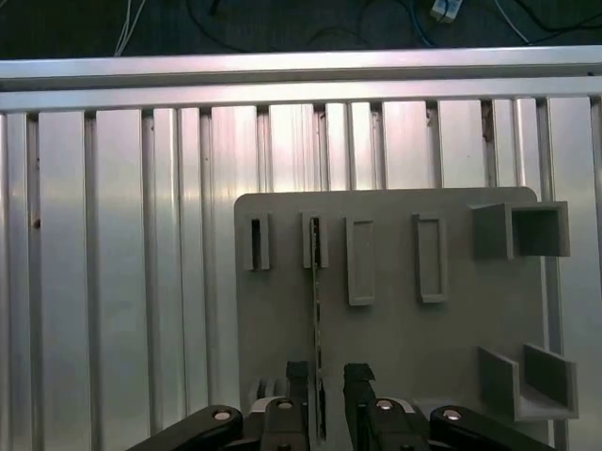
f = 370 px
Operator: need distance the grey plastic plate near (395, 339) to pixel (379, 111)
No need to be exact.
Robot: 16 cm
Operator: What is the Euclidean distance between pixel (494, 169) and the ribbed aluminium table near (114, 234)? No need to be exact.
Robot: It's about 27 cm.
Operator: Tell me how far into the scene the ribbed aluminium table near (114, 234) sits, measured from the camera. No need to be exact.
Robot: It's roughly 25 cm from the lens.
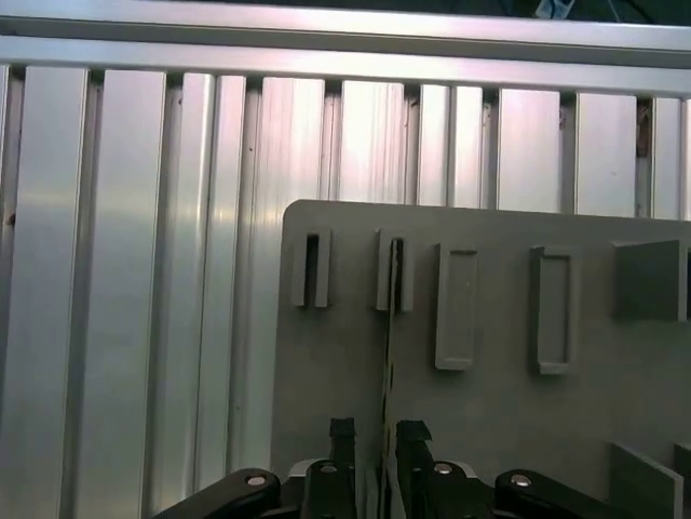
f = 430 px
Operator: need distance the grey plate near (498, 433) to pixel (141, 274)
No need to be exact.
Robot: 19 cm
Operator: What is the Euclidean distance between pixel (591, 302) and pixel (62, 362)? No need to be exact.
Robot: It's about 26 cm.
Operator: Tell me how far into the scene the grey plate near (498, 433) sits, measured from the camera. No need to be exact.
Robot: It's roughly 20 cm from the lens.
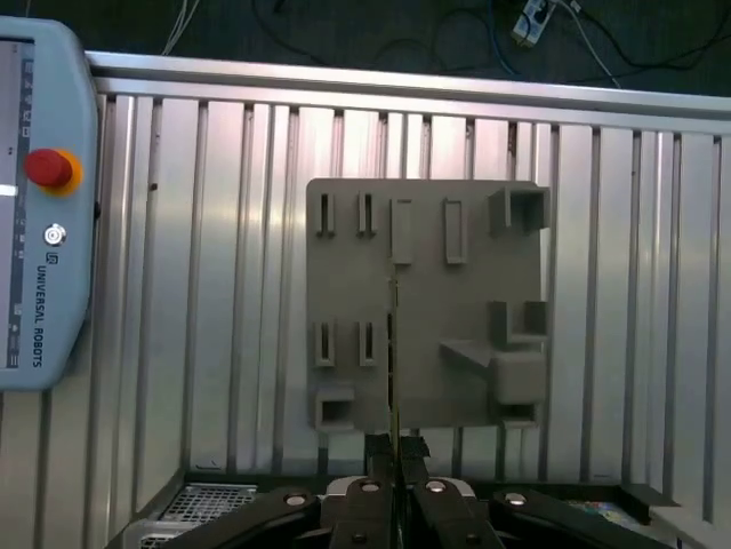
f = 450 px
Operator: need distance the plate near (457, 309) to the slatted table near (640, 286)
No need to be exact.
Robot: 17 cm
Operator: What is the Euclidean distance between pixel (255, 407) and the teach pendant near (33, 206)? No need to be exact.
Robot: It's about 24 cm.
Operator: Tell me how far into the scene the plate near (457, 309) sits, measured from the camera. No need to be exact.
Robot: It's roughly 40 cm from the lens.
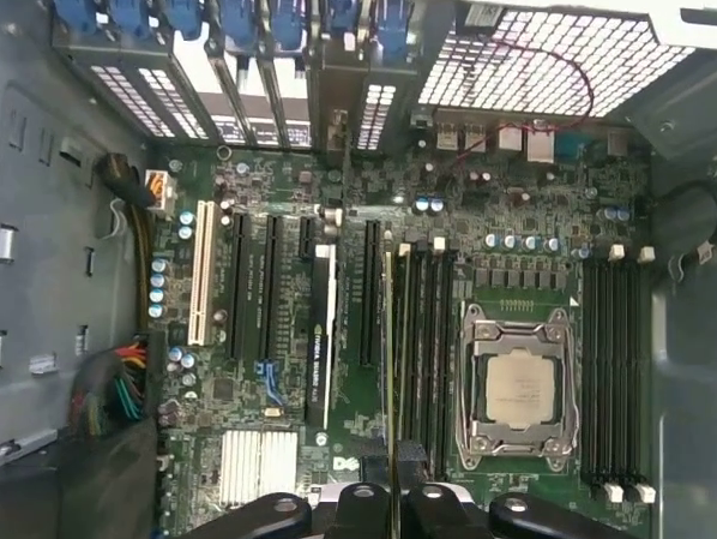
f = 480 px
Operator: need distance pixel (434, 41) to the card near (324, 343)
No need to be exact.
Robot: 14 cm
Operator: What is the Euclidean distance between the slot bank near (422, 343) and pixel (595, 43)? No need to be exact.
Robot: It's about 18 cm.
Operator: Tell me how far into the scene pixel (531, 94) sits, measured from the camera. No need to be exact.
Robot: It's roughly 25 cm from the lens.
